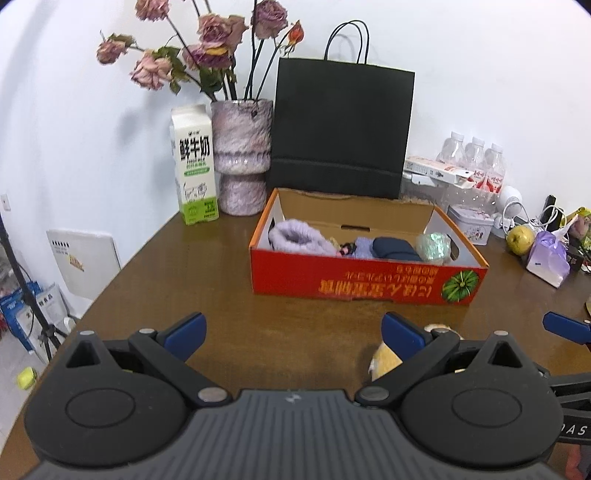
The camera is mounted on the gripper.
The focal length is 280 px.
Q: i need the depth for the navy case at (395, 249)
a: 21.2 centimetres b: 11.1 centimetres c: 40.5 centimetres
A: c: 40.5 centimetres
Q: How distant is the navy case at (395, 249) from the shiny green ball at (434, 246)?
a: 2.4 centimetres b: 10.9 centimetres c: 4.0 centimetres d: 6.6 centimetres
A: d: 6.6 centimetres
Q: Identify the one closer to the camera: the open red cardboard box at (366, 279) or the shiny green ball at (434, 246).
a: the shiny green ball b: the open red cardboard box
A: b: the open red cardboard box
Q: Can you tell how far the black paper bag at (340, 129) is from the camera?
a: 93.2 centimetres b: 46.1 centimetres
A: b: 46.1 centimetres
